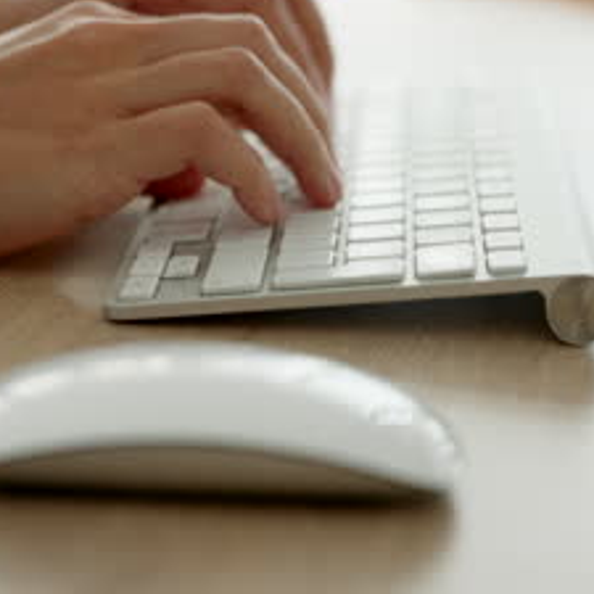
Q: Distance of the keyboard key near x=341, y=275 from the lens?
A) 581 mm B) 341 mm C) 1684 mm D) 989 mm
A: A)
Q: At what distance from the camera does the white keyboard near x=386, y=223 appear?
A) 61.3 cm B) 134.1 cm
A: A)
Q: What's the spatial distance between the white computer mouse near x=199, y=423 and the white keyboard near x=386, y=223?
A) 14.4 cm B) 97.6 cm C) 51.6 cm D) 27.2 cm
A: A)
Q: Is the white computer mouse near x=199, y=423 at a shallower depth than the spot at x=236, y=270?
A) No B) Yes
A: B)
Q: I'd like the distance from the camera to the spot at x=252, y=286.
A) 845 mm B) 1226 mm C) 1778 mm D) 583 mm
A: D)
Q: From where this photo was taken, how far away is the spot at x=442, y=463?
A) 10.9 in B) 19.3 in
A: B)
